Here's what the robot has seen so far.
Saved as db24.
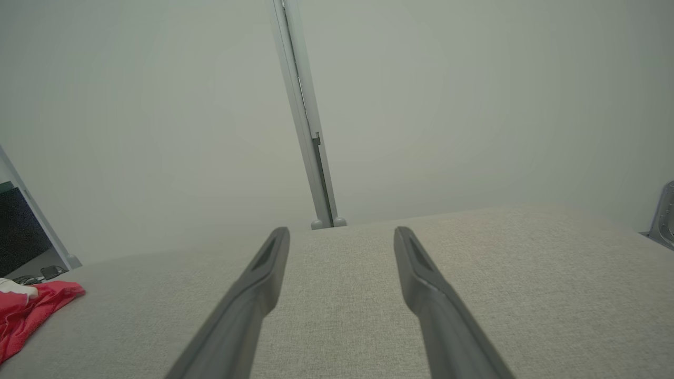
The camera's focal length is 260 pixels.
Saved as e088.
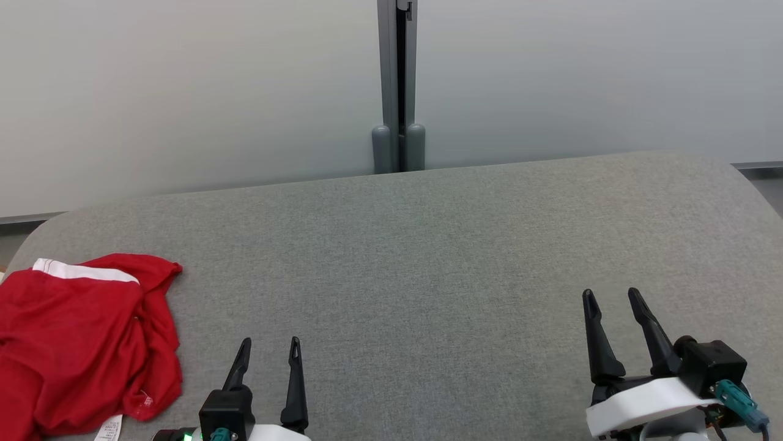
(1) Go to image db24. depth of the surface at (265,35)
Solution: Looks like 625 mm.
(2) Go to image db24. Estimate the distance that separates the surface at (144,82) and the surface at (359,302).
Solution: Best guess: 811 mm.
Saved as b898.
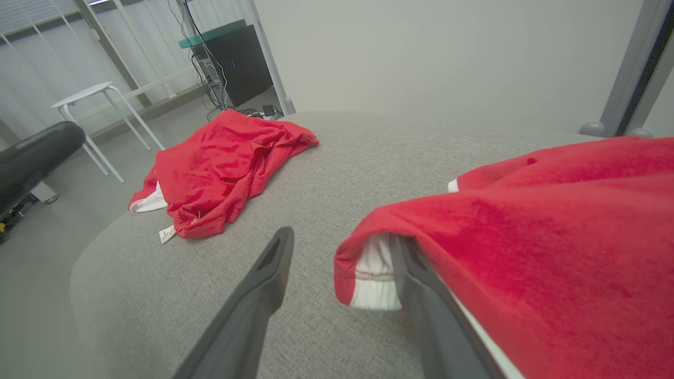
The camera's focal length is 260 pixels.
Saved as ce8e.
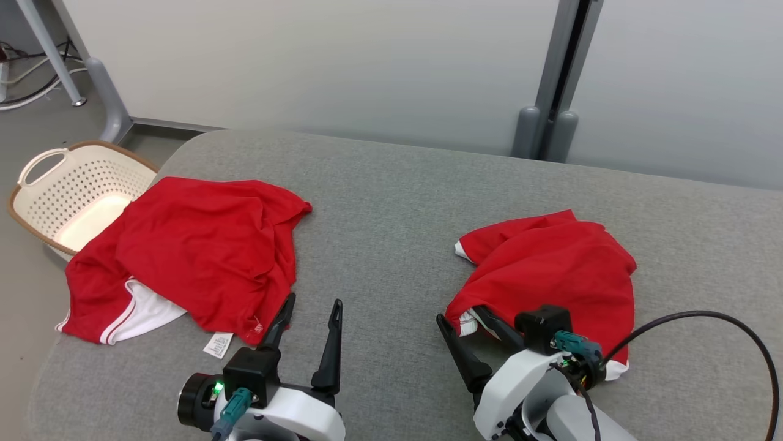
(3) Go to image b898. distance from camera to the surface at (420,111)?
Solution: 711 mm, roughly.
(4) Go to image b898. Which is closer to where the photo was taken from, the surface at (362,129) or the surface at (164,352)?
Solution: It looks like the surface at (164,352) is nearer.
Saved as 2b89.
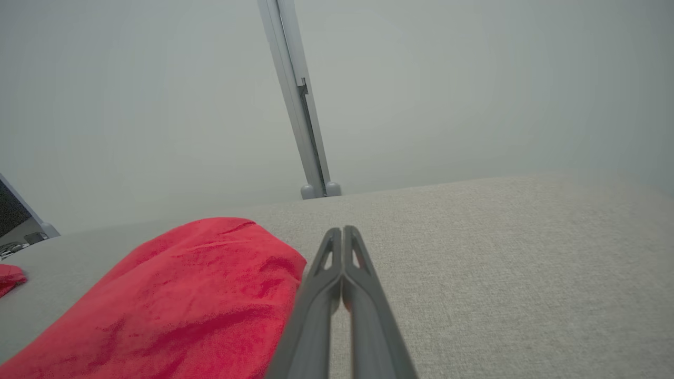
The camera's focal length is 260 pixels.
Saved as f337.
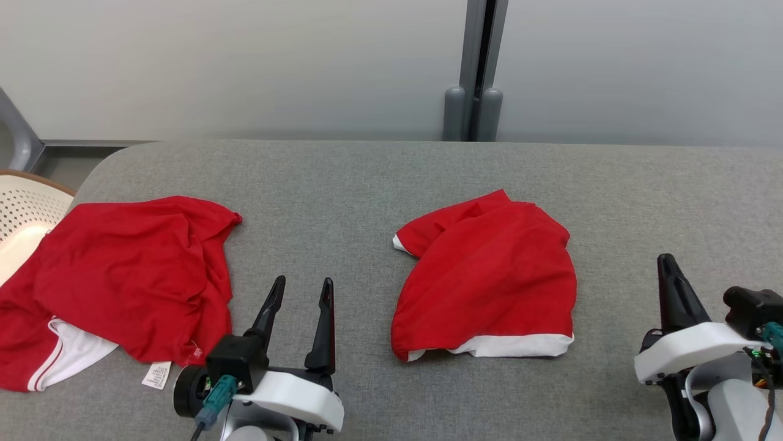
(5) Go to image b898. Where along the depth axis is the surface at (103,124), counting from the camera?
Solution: Estimated at 2095 mm.
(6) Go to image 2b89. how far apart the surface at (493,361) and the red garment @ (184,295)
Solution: My estimate is 205 mm.
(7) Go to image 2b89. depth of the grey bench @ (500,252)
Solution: It's about 238 mm away.
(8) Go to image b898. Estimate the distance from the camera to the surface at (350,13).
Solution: 667 mm.
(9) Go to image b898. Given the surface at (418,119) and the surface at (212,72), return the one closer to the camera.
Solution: The surface at (418,119) is closer.
